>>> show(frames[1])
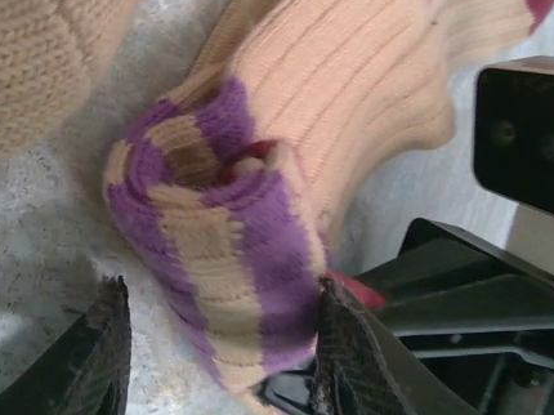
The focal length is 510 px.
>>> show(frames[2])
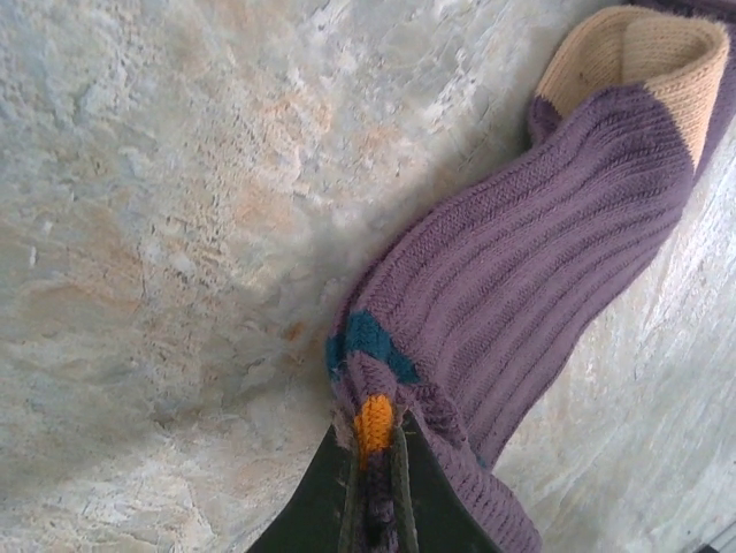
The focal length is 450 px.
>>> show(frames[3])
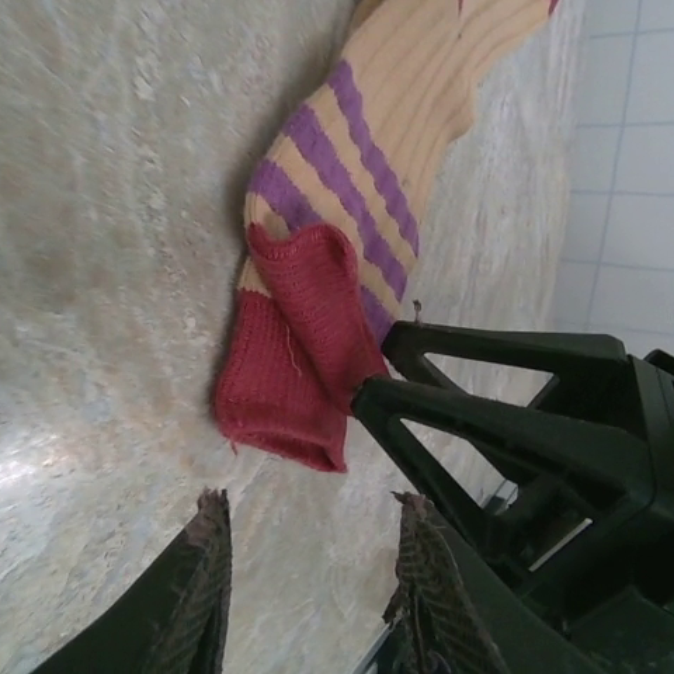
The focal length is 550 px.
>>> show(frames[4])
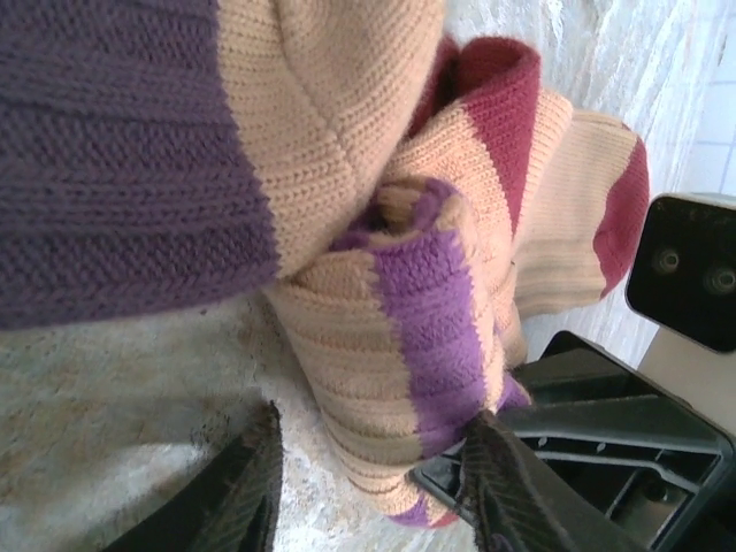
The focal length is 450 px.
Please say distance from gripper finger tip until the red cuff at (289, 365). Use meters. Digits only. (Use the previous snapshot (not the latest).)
0.084
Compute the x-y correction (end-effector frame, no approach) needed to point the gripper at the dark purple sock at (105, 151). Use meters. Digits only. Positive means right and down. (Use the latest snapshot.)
(-0.031, -0.063)
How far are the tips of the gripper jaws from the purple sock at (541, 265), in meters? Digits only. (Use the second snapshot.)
0.077
